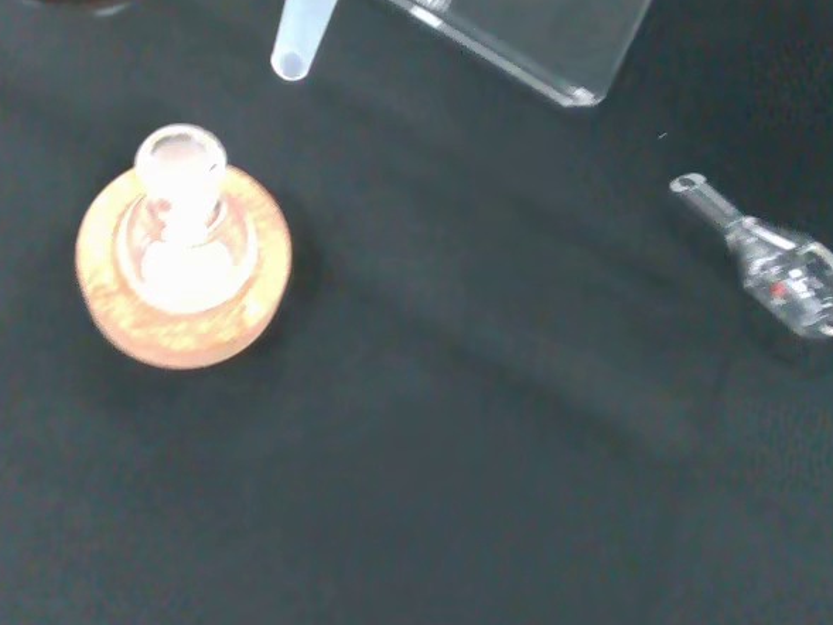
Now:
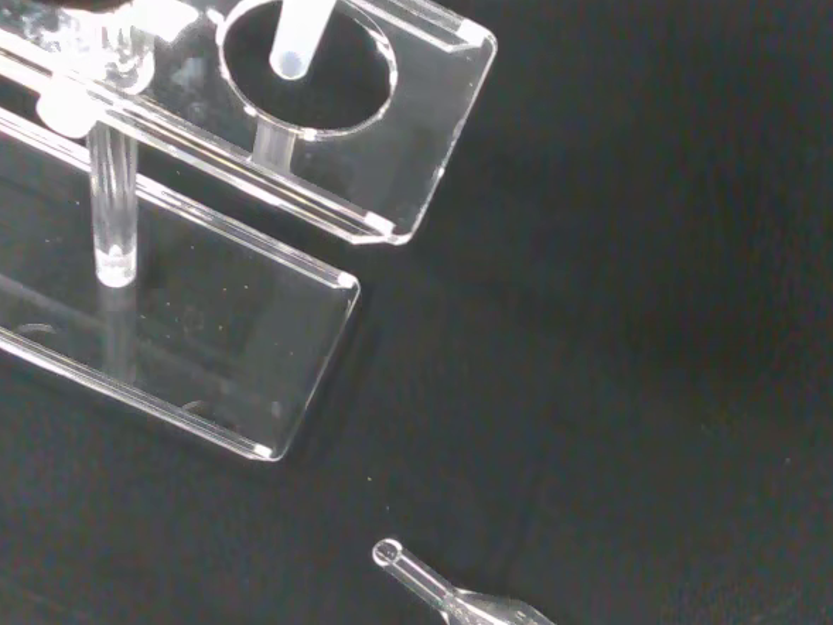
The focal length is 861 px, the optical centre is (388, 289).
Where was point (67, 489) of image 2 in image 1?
[437, 102]
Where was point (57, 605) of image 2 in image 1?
[437, 183]
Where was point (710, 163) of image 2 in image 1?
out of view
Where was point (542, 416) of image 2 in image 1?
[807, 102]
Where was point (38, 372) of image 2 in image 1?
[409, 12]
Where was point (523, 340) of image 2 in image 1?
[792, 40]
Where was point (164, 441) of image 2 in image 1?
[507, 78]
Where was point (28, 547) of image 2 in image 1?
[413, 140]
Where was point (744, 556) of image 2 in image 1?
out of view
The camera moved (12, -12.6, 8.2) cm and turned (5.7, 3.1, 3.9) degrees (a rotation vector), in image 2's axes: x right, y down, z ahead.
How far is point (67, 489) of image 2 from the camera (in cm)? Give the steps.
Match in image 1: (437, 102)
Lens distortion: small
Corrected for the turn = (437, 102) rotated by (-5.7, -3.1, -3.9) degrees = (380, 189)
Disparity in x = 380 - 67 = 313 px
Pixels from centre = 380 - 388 = -8 px
Depth = (focal length * move right - pixels from centre * move ahead) / disparity = (861 * 12 - (-8) * 8.2) / 313 = (10332 - (-65.6)) / 313 = 10397.6 / 313 = 33.2 cm
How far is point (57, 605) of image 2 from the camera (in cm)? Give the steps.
Match in image 1: (437, 183)
Lens distortion: small
Corrected for the turn = (437, 183) rotated by (-5.7, -3.1, -3.9) degrees = (386, 268)
Disparity in y = 268 - 605 = -337 px
Pixels from centre = 268 - 289 = -21 px
Depth = (focal length * move down - pixels from centre * move ahead) / disparity = (861 * (-12.6) - (-21) * 8.2) / (-337) = (-10848.6 - (-172.2)) / (-337) = -10676.4 / (-337) = 31.7 cm
